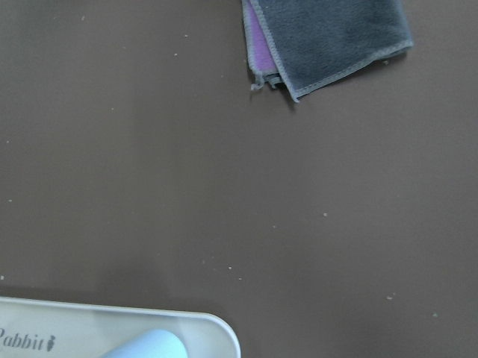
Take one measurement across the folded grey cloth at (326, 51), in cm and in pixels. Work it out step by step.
True size ≈ 13.1 cm
Edge pixels: (246, 51), (407, 51)
Apparent size = 407 - 246 = 161 px
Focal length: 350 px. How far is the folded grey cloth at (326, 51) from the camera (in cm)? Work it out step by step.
Distance = focal length × true size / apparent size = 350 × 13.1 / 161 = 28.5 cm
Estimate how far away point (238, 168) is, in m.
0.31
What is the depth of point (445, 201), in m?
0.28
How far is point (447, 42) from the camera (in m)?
0.28
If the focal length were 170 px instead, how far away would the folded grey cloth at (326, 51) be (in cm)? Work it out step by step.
Distance = focal length × true size / apparent size = 170 × 13.1 / 161 = 13.8 cm
